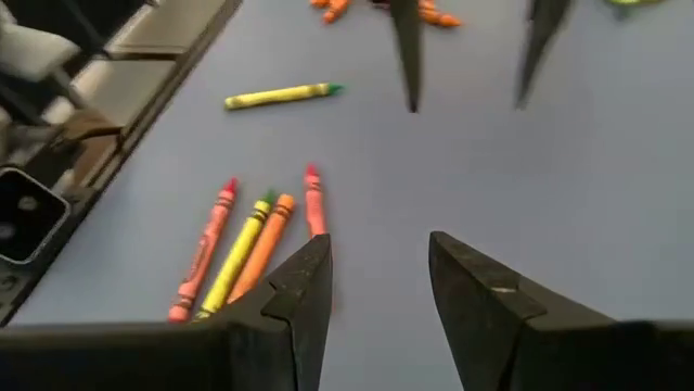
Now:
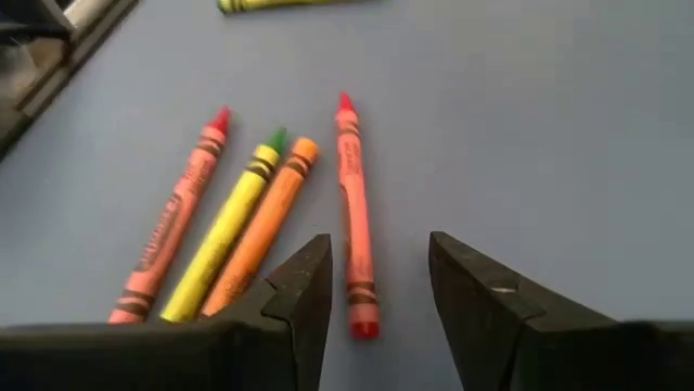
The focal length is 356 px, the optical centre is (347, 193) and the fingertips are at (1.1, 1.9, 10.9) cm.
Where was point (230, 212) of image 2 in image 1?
[241, 242]
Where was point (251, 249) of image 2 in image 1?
[255, 266]
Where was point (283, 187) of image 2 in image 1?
[273, 226]
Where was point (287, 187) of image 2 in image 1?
[276, 226]
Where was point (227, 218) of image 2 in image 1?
[239, 247]
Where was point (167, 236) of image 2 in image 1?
[201, 261]
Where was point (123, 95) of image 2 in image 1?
[162, 171]
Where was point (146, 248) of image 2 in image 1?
[189, 268]
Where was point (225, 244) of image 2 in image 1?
[239, 263]
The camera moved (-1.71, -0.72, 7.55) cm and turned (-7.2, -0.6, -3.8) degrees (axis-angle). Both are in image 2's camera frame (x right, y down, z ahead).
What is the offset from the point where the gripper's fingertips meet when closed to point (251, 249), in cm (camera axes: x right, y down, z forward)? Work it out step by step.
Match in image 1: (255, 266)
Lens distortion: small
Corrected for the turn = (255, 266) rotated by (7.2, 0.6, 3.8) degrees = (257, 214)
Parallax in y = 214 - 249 = -35 px
Pixels from centre = 214 - 193 = 21 px
Depth = (focal length * move down - pixels from centre * move ahead) / parallax = (356 * (-0.72) - 21 * 7.55) / (-35) = (-256.32 - 158.55) / (-35) = -414.87 / (-35) = 11.9 cm
Right of the camera = (x - centre x) * depth / focal length = (251 - 347) * 11.9 / 356 = -3.2 cm
Down from the camera = (y - centre y) * depth / focal length = (249 - 193) * 11.9 / 356 = 1.9 cm
Offset = (right, down, depth) - fingertips = (-3.2, 1.9, 11.9) - (1.1, 1.9, 10.9) = (-4.3, 0.0, 1.0) cm
Between the fingers? maybe
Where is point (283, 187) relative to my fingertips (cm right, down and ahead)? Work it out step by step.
Match in image 1: (273, 226)
Lens distortion: small
Corrected for the turn = (273, 226) rotated by (7.2, 0.6, 3.8) degrees = (277, 176)
Parallax in y = 176 - 187 = -11 px
Pixels from centre = 176 - 193 = -17 px
Depth = (focal length * move down - pixels from centre * move ahead) / parallax = (356 * (-0.72) - (-17) * 7.55) / (-11) = (-256.32 - (-128.35)) / (-11) = -127.97 / (-11) = 11.6 cm
Right of the camera = (x - centre x) * depth / focal length = (283 - 347) * 11.6 / 356 = -2.1 cm
Down from the camera = (y - centre y) * depth / focal length = (187 - 193) * 11.6 / 356 = -0.2 cm
Offset = (right, down, depth) - fingertips = (-2.1, -0.2, 11.6) - (1.1, 1.9, 10.9) = (-3.2, -2.1, 0.7) cm
Between the fingers? maybe
